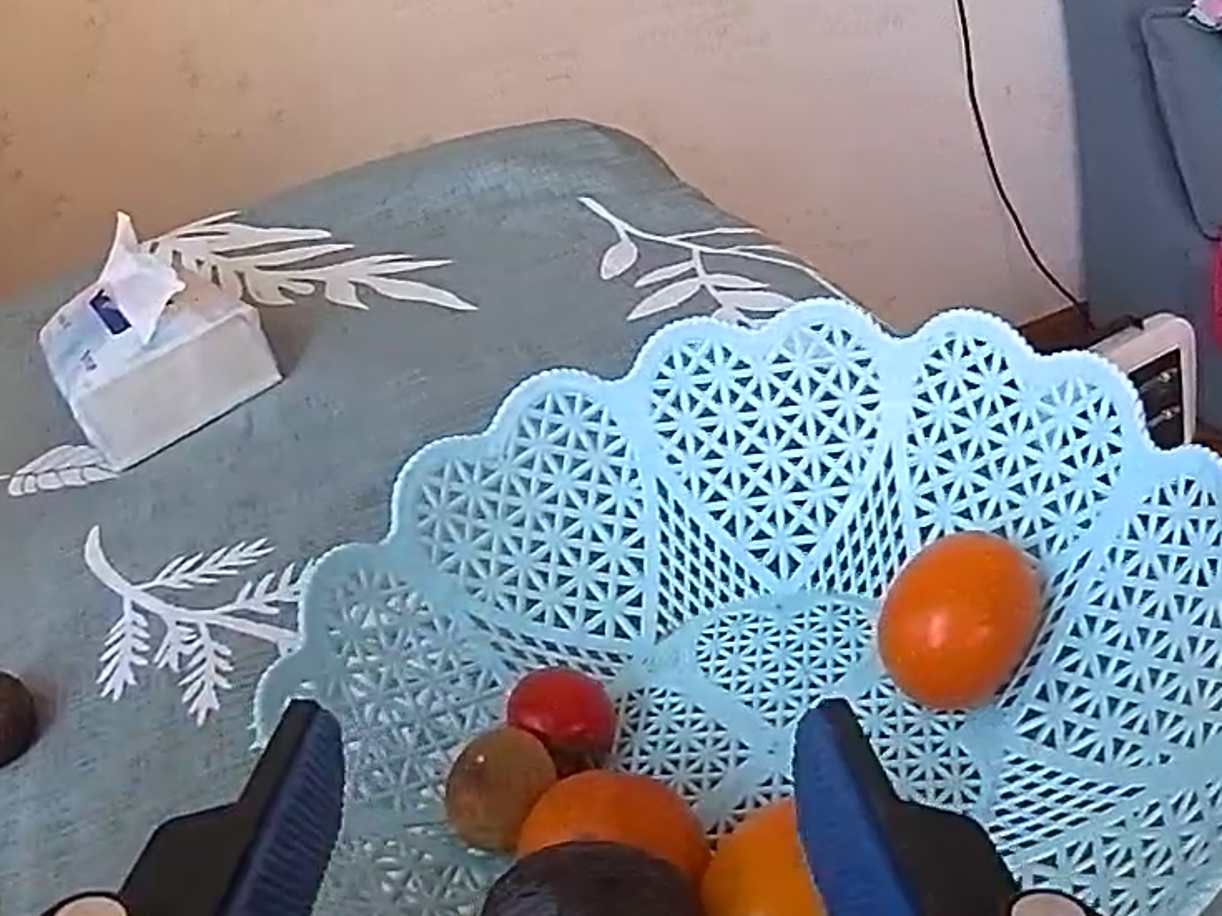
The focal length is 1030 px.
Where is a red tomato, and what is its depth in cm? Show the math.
Pixel: (566, 710)
Edges: (524, 676), (608, 752)
Size in the image = √((608 - 524)² + (752 - 676)²) = 113 px
True size ≈ 2.7 cm
Depth = focal length × true size / size in the image = 1030 × 2.7 / 113 = 24.6 cm
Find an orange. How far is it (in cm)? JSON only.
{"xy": [758, 905], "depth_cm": 17.1}
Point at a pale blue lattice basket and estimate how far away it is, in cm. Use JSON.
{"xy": [695, 529], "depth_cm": 28.4}
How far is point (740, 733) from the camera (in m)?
0.238
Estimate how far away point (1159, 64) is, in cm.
115.9
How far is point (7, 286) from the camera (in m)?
1.144
